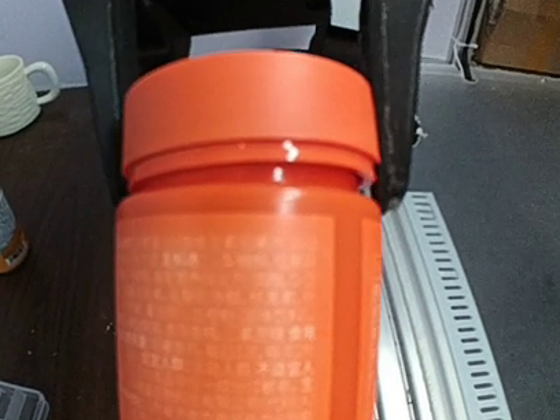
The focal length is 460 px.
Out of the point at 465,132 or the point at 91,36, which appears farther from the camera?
the point at 465,132

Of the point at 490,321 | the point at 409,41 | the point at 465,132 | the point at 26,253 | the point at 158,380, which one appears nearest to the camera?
the point at 158,380

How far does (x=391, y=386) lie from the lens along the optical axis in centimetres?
34.4

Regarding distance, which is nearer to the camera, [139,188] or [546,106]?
[139,188]

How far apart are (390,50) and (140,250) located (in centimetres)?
6.2

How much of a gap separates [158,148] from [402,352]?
0.35 metres

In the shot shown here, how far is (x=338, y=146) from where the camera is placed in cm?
7.2

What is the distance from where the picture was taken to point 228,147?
68 millimetres

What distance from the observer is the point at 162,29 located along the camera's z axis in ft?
0.44

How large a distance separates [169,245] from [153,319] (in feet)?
0.04

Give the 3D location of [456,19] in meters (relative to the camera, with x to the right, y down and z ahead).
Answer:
(0.296, -0.317, 0.693)

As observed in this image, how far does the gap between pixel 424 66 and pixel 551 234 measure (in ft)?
1.19

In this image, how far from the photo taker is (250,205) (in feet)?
0.21

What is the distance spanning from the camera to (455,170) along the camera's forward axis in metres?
0.53

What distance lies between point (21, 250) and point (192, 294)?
417 mm

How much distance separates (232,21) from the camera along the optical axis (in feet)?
0.49

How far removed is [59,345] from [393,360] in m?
0.28

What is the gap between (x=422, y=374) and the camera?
0.35m

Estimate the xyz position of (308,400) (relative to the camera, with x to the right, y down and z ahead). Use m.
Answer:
(0.005, 0.028, 0.065)

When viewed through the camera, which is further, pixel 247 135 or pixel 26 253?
pixel 26 253

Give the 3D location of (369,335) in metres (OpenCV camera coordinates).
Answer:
(0.015, 0.021, 0.074)

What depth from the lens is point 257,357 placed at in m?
0.06

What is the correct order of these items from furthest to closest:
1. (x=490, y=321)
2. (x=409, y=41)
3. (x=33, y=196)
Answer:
(x=33, y=196), (x=490, y=321), (x=409, y=41)
